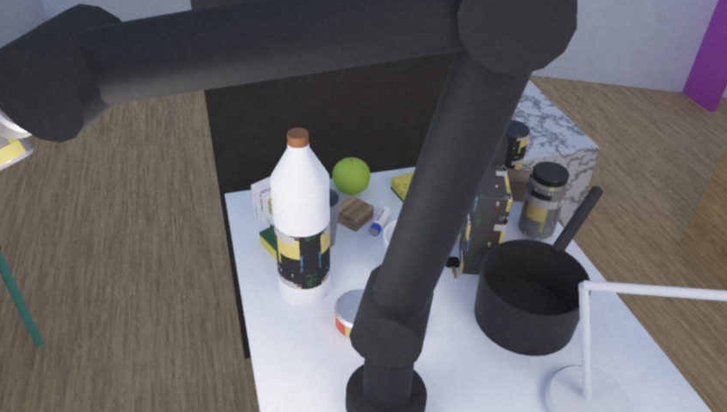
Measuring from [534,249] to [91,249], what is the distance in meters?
2.009

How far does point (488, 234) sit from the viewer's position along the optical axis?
3.359 ft

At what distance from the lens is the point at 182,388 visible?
1.974 meters

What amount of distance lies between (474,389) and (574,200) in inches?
69.26

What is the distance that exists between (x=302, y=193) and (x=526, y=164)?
1590 mm

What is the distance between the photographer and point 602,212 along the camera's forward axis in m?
2.748

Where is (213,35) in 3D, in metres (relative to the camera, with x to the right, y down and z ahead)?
(-0.119, -0.136, 0.484)

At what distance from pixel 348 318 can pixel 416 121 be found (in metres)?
0.828

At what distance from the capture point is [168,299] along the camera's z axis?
7.442 feet

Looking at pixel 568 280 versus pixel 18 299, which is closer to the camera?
pixel 568 280

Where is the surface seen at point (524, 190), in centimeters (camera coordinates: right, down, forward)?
(32.7, -3.1, 123.5)

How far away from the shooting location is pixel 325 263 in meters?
0.983

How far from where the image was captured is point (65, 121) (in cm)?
50.8

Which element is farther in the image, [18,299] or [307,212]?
[18,299]

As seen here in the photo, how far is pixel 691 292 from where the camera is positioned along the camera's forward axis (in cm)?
70.8

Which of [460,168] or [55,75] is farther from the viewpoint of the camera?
[460,168]

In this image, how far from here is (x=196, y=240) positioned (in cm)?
252.9

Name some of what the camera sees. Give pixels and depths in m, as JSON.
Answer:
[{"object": "battery", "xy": [379, 221], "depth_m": 1.162}, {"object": "jar", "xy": [543, 200], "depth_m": 1.099}, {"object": "block", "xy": [354, 213], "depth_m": 1.165}, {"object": "pot", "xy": [532, 290], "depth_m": 1.054}]
